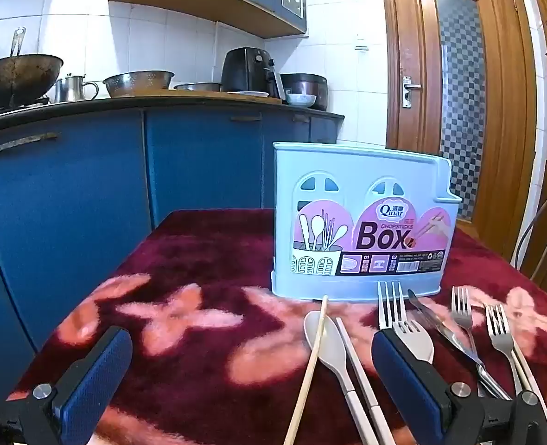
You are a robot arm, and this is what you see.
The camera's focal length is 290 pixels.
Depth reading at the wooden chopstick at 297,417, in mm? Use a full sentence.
From the look of it, the wooden chopstick at 297,417 is 128 mm from the camera.
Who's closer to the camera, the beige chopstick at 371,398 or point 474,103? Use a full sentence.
Depth-wise, of the beige chopstick at 371,398 and point 474,103, the nearer is the beige chopstick at 371,398.
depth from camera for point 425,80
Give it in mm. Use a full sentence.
The estimated depth of point 425,80 from the camera is 1241 mm.
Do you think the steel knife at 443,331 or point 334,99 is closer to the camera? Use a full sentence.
Of the steel knife at 443,331 and point 334,99, the camera is closer to the steel knife at 443,331.
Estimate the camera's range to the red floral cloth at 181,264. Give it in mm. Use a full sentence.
The z-distance from the camera to the red floral cloth at 181,264 is 315 mm.
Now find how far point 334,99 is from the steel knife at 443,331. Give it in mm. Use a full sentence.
The direct distance between the steel knife at 443,331 and point 334,99 works out to 1602 mm.
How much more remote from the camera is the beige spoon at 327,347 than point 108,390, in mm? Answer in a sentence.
The distance from the camera to the beige spoon at 327,347 minus the distance to point 108,390 comes out to 112 mm.
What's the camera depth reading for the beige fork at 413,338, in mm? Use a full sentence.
The distance from the camera to the beige fork at 413,338 is 180 mm.
